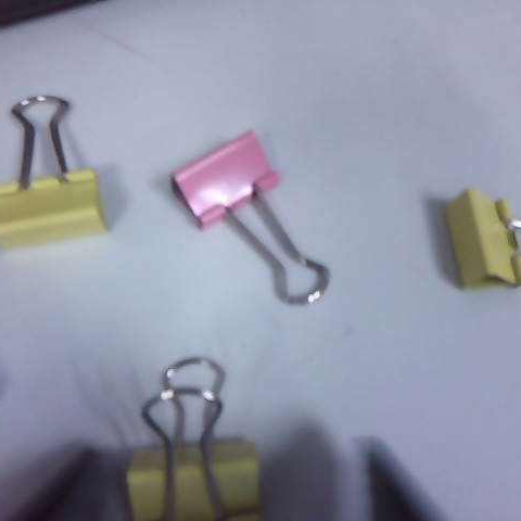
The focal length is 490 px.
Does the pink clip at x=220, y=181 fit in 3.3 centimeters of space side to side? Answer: Yes
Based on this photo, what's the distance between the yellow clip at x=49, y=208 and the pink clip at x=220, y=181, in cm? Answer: 4.1 centimeters
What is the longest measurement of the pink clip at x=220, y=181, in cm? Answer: 2.5 centimeters
